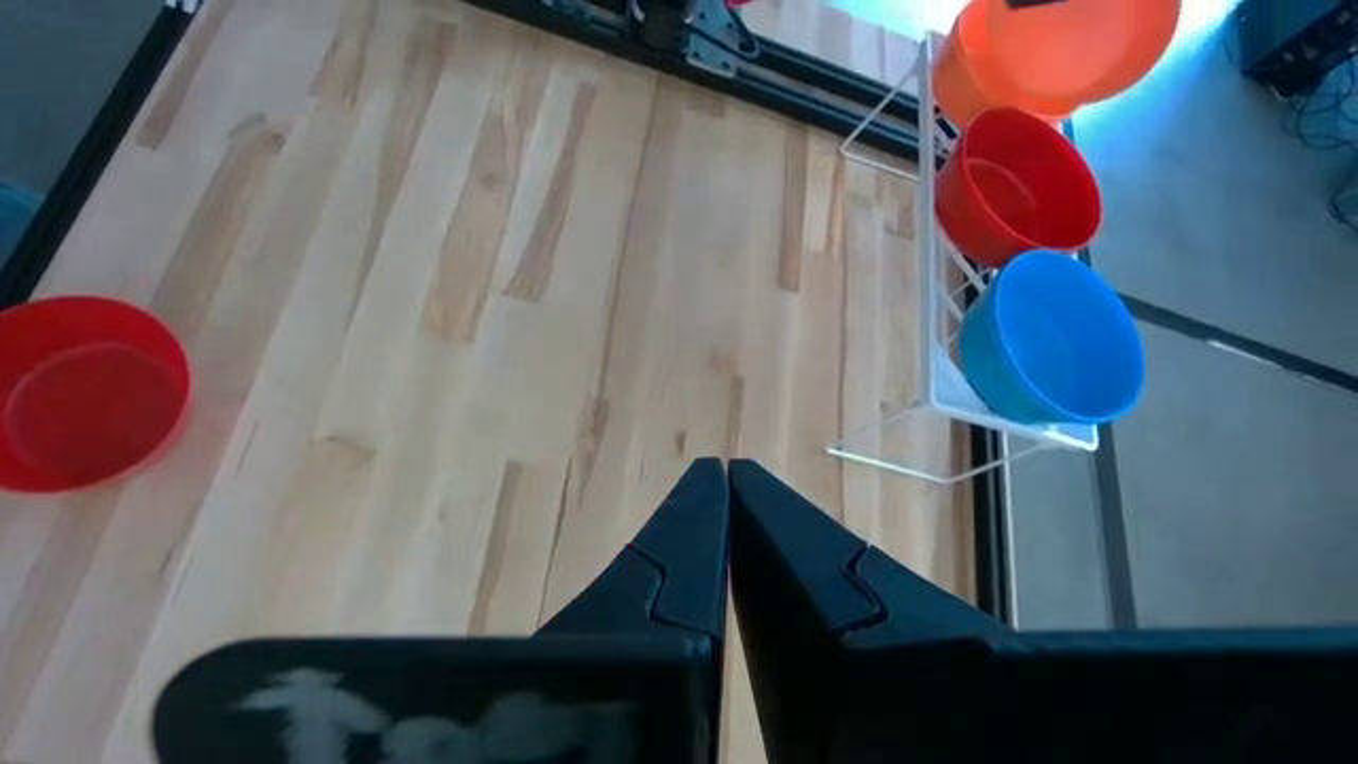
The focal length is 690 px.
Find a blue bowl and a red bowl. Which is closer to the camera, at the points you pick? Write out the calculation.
Blue bowl: pixel (1053, 357), depth ≈ 48.9 cm
Red bowl: pixel (96, 378), depth ≈ 43.4 cm
Comparison: 43.4 < 48.9
Closer to the camera: red bowl
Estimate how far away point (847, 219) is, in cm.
68.8
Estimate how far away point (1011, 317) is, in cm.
49.6
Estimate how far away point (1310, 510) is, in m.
2.05
